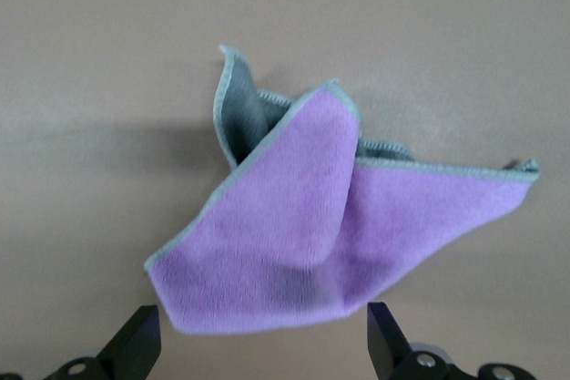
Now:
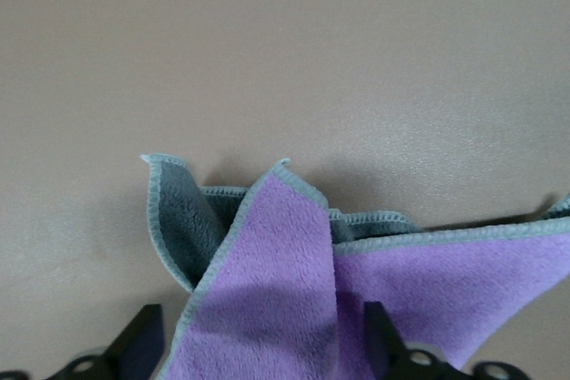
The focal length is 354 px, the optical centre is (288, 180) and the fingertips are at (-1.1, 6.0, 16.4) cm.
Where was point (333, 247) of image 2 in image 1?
[354, 157]
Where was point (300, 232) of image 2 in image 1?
[337, 137]
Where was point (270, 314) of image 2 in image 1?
[294, 196]
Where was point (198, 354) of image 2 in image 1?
[226, 217]
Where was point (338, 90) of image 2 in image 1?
[383, 36]
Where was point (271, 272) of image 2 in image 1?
[304, 164]
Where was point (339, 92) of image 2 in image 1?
[383, 38]
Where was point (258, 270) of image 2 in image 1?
[293, 161]
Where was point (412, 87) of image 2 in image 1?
[442, 50]
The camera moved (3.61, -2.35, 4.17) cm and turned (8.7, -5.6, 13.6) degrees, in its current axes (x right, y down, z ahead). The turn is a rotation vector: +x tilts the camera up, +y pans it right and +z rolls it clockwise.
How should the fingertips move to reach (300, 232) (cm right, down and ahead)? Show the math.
In image 1: (337, 137)
Lens distortion: small
Without the rotation = (337, 137) rotated by (-8.7, 5.6, -13.6) degrees = (367, 176)
Disparity in x = 367 - 300 = 67 px
Pixels from centre = 367 - 288 = 79 px
Depth = (focal length × move right - pixels from centre × move ahead) / disparity = (354 × 3.61 - 79 × 4.17) / 67 = (1277.94 - 329.43) / 67 = 948.51 / 67 = 14.2 cm
Right of the camera = (x - centre x) × depth / focal length = (300 - 288) × 14.2 / 354 = 0.5 cm
Down from the camera = (y - centre y) × depth / focal length = (232 - 180) × 14.2 / 354 = 2.1 cm
Offset = (right, down, depth) - fingertips = (0.5, 2.1, 14.2) - (-1.1, 6.0, 16.4) = (1.6, -3.9, -2.2) cm
Is that point where the fingertips would close? no
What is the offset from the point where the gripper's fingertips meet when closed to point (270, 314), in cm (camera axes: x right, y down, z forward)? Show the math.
In image 1: (294, 196)
Lens distortion: small
Without the rotation = (294, 196) rotated by (-8.7, 5.6, -13.6) degrees = (339, 244)
Disparity in y = 244 - 314 = -70 px
Pixels from centre = 244 - 180 = 64 px
Depth = (focal length × move down - pixels from centre × move ahead) / disparity = (354 × (-2.35) - 64 × 4.17) / (-70) = (-831.9 - 266.88) / (-70) = -1098.78 / (-70) = 15.7 cm
Right of the camera = (x - centre x) × depth / focal length = (270 - 288) × 15.7 / 354 = -0.8 cm
Down from the camera = (y - centre y) × depth / focal length = (314 - 180) × 15.7 / 354 = 5.9 cm
Offset = (right, down, depth) - fingertips = (-0.8, 5.9, 15.7) - (-1.1, 6.0, 16.4) = (0.3, -0.1, -0.7) cm
Is that point where the fingertips would close? yes
